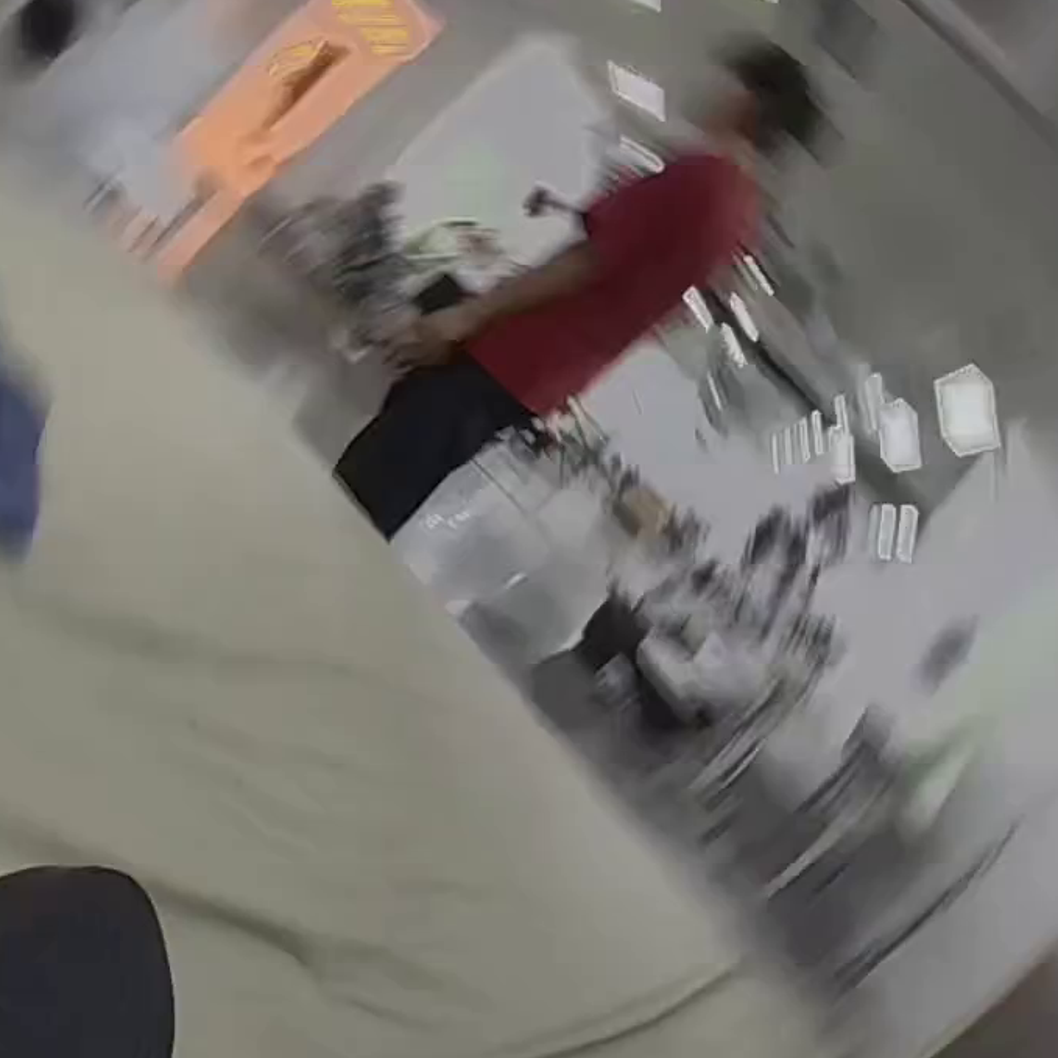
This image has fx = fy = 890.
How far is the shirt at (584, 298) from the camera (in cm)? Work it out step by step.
True size ≈ 65.5 cm
Edges: (493, 377), (740, 165)
Apparent size = √((740 - 493)² + (377 - 165)²) = 326 px
Depth = focal length · true size / apparent size = 890 · 65.5 / 326 = 178.8 cm
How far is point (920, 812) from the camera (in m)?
3.81
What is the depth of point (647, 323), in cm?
176.5
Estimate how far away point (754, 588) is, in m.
4.43
